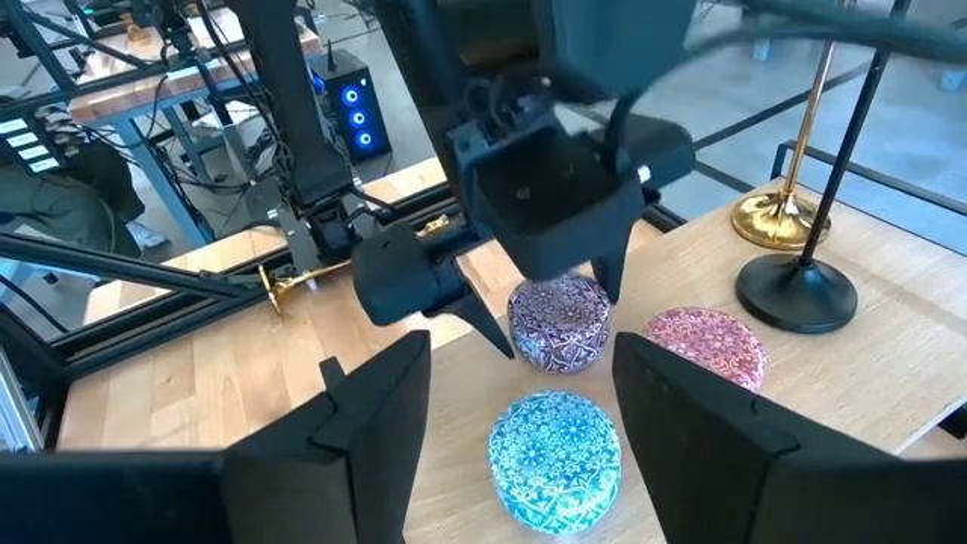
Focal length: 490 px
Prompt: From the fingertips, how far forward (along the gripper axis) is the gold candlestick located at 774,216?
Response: 26.0 cm

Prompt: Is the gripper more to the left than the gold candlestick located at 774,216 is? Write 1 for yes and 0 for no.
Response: 1

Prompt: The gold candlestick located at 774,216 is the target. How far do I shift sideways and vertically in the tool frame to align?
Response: right by 20.8 cm, then down by 3.6 cm

